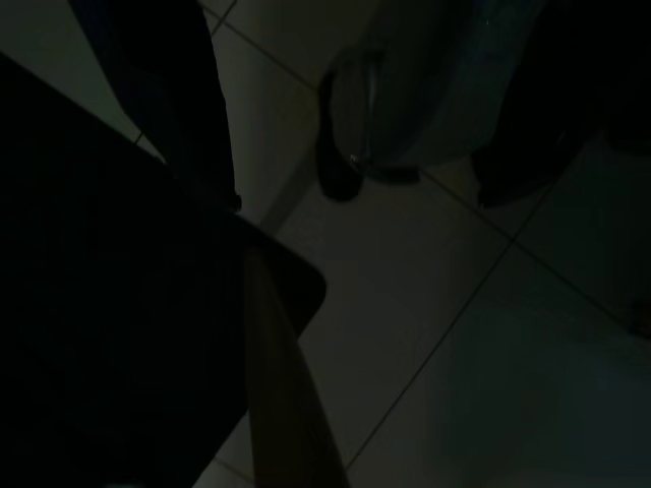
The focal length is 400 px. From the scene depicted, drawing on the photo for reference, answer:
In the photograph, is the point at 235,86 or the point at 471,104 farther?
the point at 235,86

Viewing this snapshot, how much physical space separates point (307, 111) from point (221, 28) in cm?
17.5

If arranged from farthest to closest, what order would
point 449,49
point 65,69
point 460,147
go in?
point 65,69 → point 460,147 → point 449,49

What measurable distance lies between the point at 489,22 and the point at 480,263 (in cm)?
57.5

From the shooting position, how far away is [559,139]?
0.291ft

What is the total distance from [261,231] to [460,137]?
471mm

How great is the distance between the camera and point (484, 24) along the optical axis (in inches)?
5.11

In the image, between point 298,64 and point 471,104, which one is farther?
point 298,64

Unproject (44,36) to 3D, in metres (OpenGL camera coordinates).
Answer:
(-0.417, 0.318, -0.590)

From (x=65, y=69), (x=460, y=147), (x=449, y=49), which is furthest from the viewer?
(x=65, y=69)

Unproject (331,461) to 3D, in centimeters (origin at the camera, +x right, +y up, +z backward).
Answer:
(0.2, -9.2, -17.6)

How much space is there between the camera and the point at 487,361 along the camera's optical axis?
677 millimetres

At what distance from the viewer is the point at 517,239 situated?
658mm

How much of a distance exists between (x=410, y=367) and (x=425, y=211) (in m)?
0.259

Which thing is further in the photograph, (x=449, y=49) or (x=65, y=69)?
(x=65, y=69)

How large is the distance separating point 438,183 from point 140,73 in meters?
0.609

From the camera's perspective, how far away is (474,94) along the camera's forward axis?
16.1 centimetres

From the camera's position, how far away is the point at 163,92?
7.6 centimetres

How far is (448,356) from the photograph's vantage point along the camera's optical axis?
2.206 feet

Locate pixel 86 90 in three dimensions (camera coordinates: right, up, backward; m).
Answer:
(-0.361, 0.242, -0.602)

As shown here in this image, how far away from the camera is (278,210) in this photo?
2.079 ft

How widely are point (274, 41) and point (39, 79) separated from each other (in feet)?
1.169

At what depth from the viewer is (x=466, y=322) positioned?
2.190 ft
